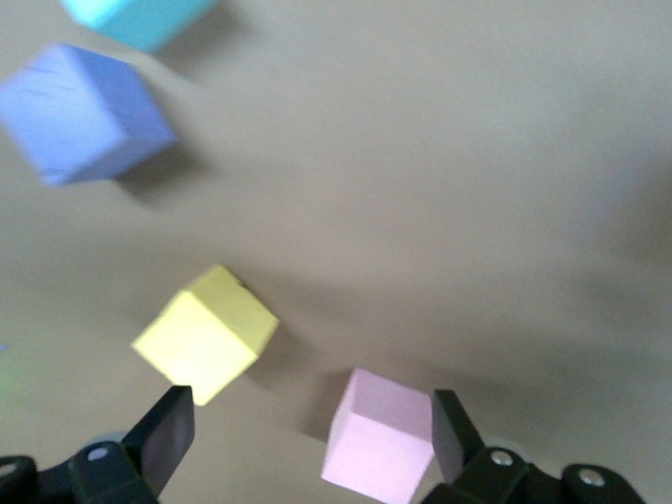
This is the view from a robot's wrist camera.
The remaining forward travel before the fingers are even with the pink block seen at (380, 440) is 9.2 cm.
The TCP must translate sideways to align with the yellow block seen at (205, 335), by 7.5 cm to the left.
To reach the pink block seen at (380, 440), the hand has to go right.
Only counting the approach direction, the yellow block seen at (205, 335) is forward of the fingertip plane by 9.4 cm.
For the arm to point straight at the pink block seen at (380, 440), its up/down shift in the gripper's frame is 6.5 cm down.
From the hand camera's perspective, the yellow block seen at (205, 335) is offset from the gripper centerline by 0.4 cm up.
